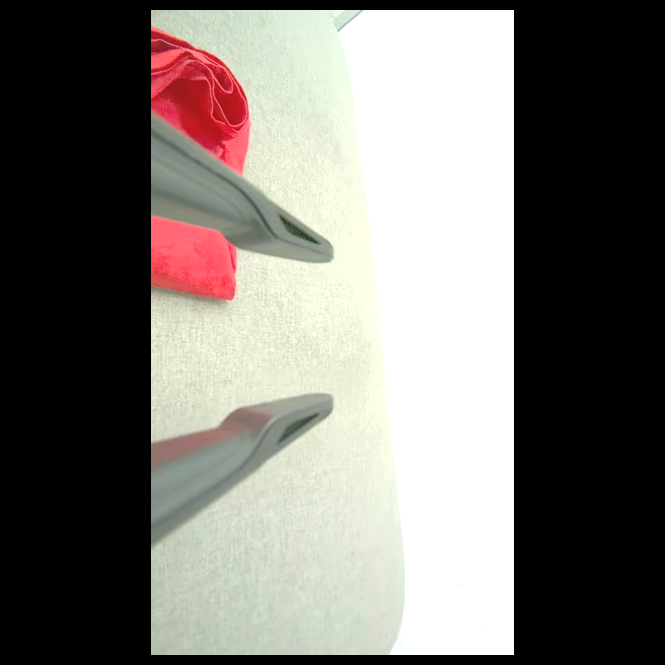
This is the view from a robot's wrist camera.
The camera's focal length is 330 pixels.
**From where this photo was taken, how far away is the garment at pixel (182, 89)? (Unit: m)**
Close to 0.218 m.

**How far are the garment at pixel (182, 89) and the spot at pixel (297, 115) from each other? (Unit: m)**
They're about 0.239 m apart.

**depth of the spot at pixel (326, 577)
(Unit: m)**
About 0.324 m.

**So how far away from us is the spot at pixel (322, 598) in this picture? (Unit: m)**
0.316 m, roughly.

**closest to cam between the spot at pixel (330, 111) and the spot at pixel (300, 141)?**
the spot at pixel (300, 141)

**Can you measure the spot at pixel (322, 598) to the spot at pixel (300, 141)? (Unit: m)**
Close to 0.510 m.

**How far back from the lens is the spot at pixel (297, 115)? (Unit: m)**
It's 0.418 m away.

